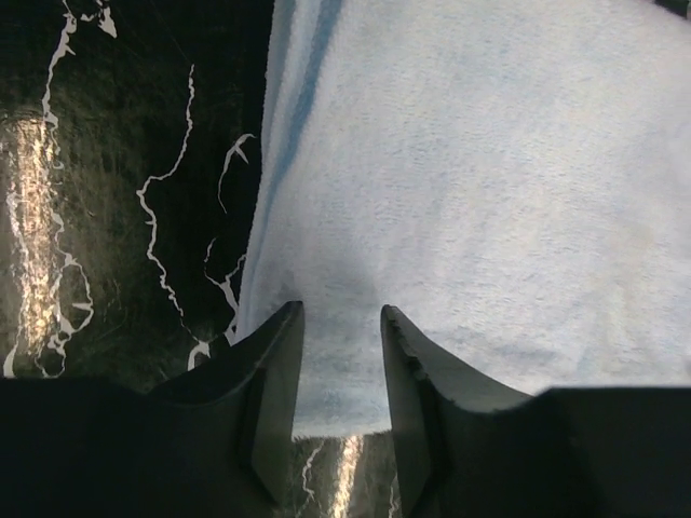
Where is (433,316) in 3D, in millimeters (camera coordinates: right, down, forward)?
(38, 24, 186)

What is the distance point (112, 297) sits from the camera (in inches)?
5.39

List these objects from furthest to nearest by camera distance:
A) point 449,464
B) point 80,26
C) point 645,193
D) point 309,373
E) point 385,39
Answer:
point 645,193 → point 309,373 → point 385,39 → point 80,26 → point 449,464

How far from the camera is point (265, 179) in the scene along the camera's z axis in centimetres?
14.1

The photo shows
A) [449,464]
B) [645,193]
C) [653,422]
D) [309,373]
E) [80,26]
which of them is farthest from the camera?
[645,193]

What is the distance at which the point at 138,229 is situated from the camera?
0.438 ft

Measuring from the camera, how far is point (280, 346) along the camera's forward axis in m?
0.103

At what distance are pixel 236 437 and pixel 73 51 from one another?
4.42 inches

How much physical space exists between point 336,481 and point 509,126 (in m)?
0.182

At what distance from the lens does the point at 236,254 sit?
0.489 ft

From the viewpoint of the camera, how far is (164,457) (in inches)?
1.87

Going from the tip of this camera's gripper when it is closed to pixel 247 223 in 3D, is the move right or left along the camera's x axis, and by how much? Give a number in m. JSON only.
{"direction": "left", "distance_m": 0.033}

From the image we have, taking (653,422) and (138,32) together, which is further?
(138,32)

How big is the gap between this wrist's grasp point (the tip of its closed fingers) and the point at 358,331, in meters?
0.028

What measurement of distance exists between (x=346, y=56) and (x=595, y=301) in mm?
172

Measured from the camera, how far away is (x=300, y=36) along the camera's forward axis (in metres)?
0.132

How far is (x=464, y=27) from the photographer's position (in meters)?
0.153

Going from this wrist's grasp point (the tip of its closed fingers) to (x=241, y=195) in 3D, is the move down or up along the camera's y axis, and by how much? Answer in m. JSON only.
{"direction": "up", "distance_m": 0.042}

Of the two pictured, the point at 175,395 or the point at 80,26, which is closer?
the point at 175,395

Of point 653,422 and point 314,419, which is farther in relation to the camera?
point 314,419

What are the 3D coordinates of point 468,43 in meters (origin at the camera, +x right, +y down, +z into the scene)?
(0.045, -0.082, 0.155)

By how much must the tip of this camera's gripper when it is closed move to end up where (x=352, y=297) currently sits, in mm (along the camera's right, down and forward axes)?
(4, -5, 21)

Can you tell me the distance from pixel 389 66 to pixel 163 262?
10.3 cm

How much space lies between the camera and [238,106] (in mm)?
134

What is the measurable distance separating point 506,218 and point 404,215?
5.0 centimetres

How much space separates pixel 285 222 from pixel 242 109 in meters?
0.040

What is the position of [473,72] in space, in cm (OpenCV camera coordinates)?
(4.8, -7.3, 16.0)
